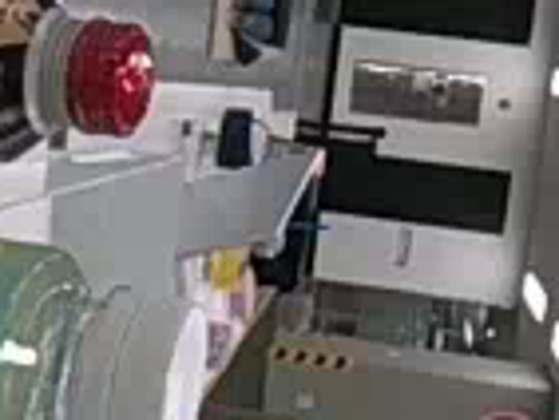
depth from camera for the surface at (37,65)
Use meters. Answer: Approx. 0.252 meters.
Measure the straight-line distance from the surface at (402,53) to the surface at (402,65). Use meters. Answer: Approx. 0.095 meters.
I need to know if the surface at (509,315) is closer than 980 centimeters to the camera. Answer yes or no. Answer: Yes.
